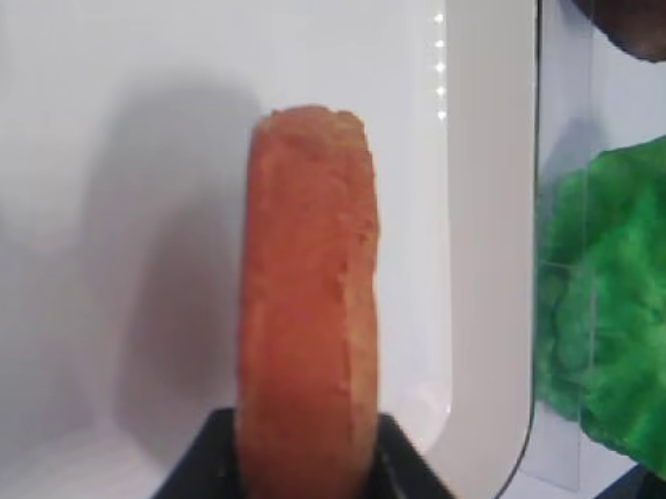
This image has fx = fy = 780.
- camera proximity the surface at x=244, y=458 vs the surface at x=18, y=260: surface at x=244, y=458
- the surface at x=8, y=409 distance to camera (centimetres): 15.6
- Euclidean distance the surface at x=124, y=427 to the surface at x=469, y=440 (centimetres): 12.2
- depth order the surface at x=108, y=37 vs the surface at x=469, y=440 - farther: surface at x=469, y=440
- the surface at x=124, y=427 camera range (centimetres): 17.4
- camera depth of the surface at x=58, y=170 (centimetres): 15.4
